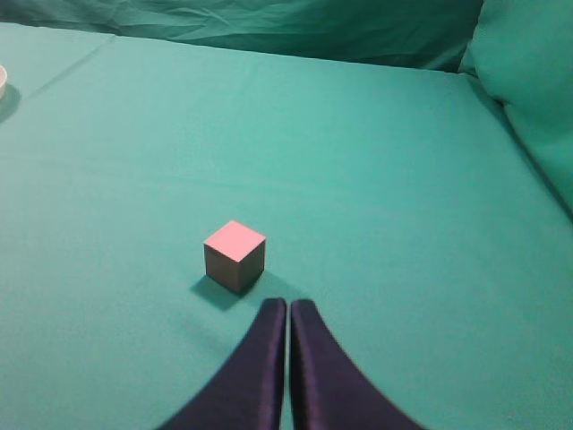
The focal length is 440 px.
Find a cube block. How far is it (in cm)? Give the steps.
Pixel: (235, 248)
Edge pixels: (220, 283), (248, 228)
Size in pixels = √((248 − 220)² + (283 − 228)²) = 62 px
Actual size ≈ 4.1 cm
Depth = focal length × actual size / size in pixels = 440 × 4.1 / 62 = 29.1 cm
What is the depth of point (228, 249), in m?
0.27
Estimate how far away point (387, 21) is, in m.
0.57
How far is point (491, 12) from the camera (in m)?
0.51
